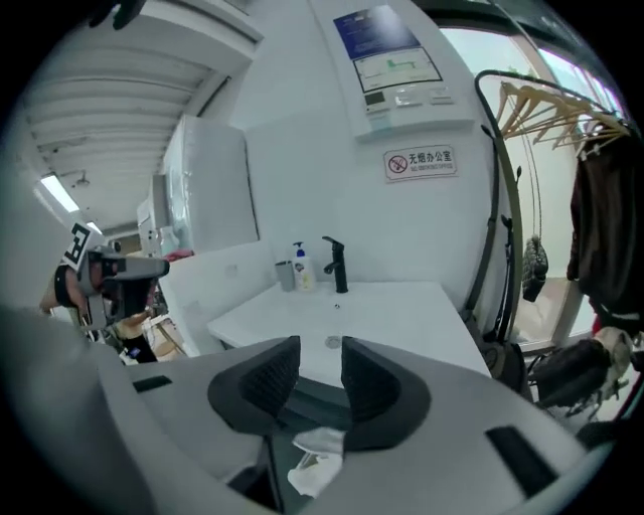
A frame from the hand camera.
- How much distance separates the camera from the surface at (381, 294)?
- 49.2cm
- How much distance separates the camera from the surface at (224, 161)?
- 61.3cm
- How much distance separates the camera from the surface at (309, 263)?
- 57.4cm
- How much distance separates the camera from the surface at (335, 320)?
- 40.2cm
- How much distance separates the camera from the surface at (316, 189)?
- 60.9cm
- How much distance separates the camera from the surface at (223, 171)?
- 61.6cm
